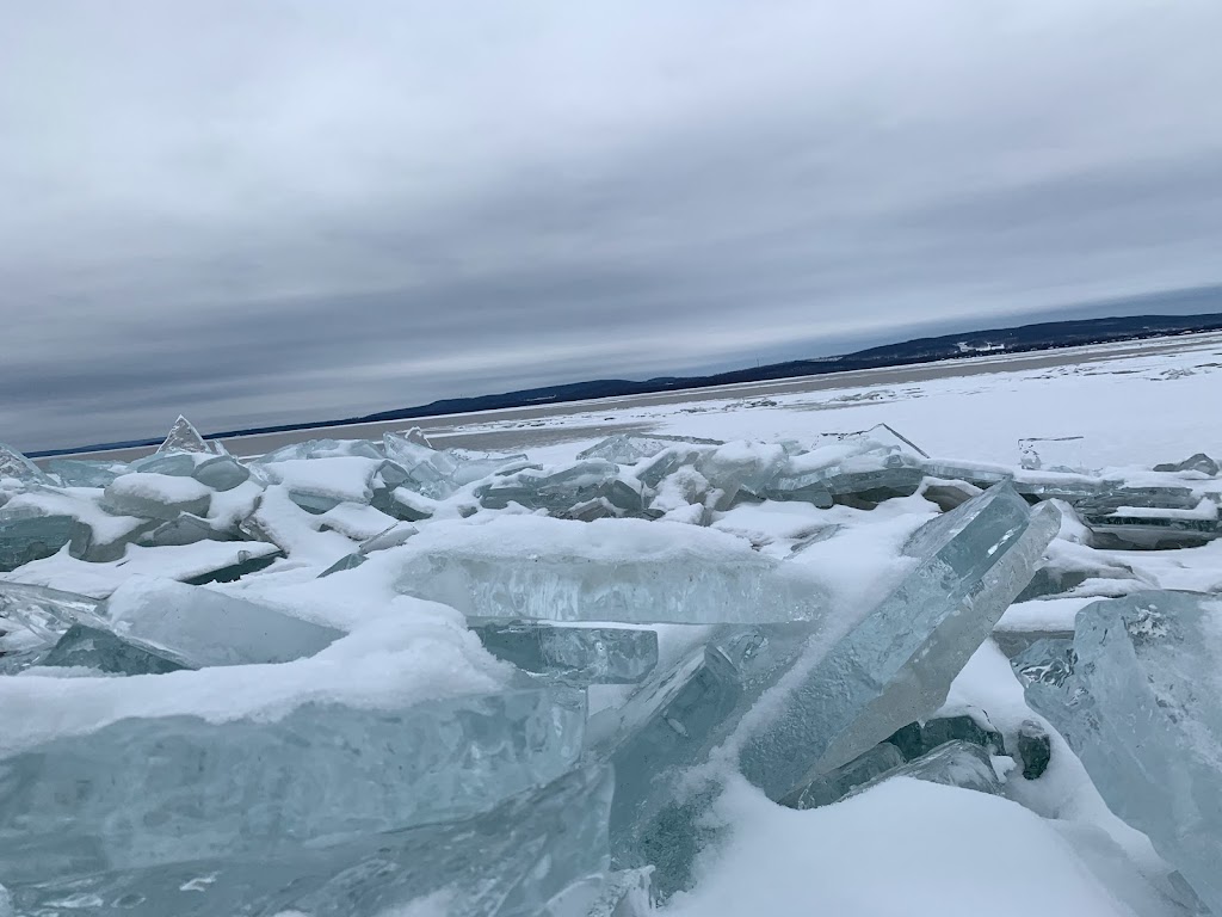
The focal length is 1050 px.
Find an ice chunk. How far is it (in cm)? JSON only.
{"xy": [603, 571], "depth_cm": 212.6}
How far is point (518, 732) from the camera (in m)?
1.71
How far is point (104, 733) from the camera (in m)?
1.65
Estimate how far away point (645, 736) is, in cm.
195.3
